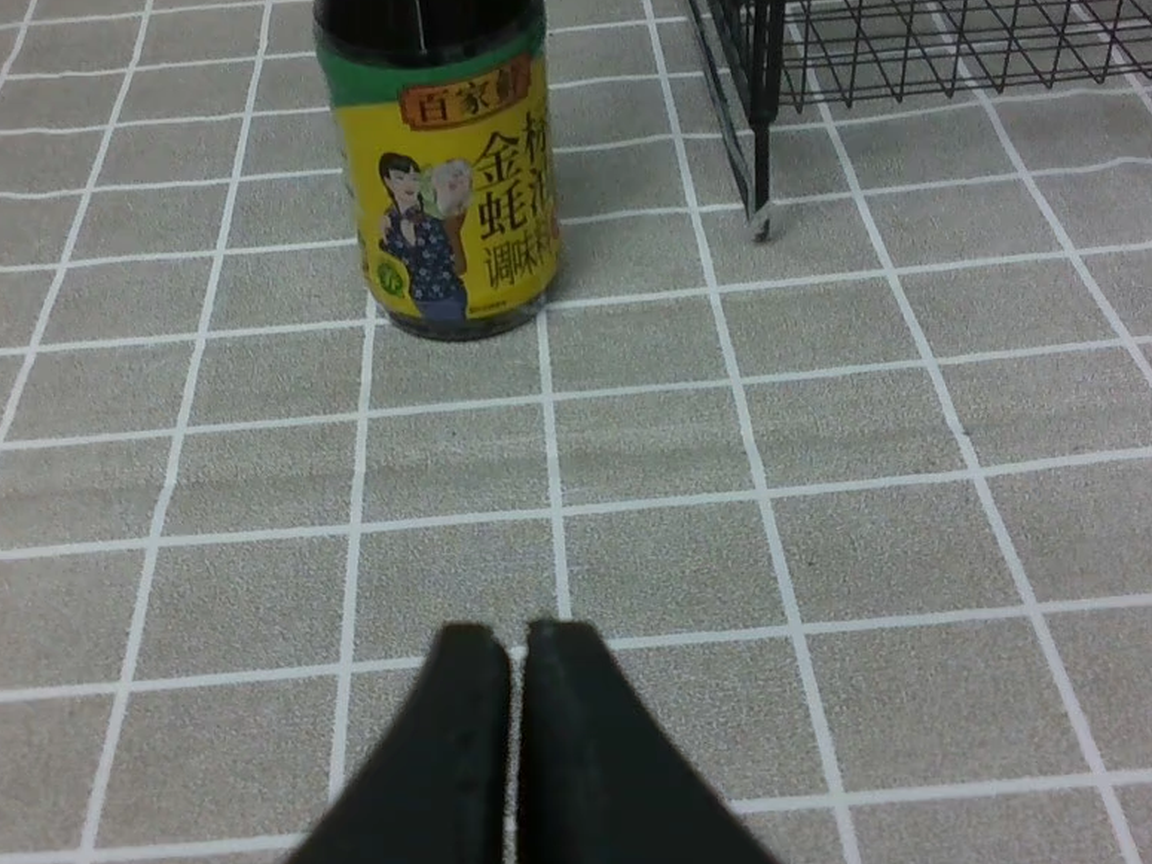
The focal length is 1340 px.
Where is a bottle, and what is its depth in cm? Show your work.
Location: (439, 131)
Edges: (329, 92), (546, 78)
Size in the image = sqrt((546 - 329)**2 + (92 - 78)**2) = 217 px
Real size ~ 5.3 cm
Distance from the camera = focal length * real size / size in the image = 1340 * 5.3 / 217 = 32.7 cm
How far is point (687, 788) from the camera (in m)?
0.086
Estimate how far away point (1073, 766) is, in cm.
26.0
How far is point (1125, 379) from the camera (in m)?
0.337
